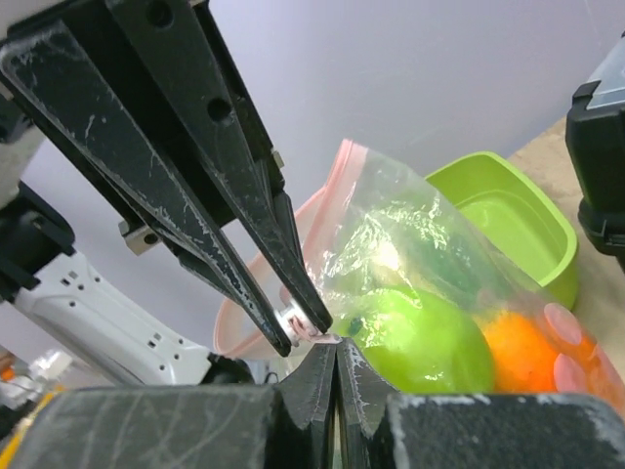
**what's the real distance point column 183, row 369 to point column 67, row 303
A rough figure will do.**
The straight-line distance between point column 183, row 369 and point column 67, row 303 is 0.13 m.

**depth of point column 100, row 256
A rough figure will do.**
The camera sees point column 100, row 256 at a depth of 0.75 m.

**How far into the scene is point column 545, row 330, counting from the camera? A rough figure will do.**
The distance from the camera to point column 545, row 330 comes out to 0.22 m.

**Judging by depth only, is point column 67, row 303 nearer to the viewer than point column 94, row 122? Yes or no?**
No.

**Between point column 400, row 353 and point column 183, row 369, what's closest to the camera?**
Between point column 400, row 353 and point column 183, row 369, the one that comes first in depth is point column 400, row 353.

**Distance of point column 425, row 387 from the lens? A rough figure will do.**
In camera coordinates, point column 425, row 387 has a depth of 0.17 m.

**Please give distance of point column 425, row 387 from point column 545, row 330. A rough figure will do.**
The vector from point column 425, row 387 to point column 545, row 330 has a length of 0.10 m.

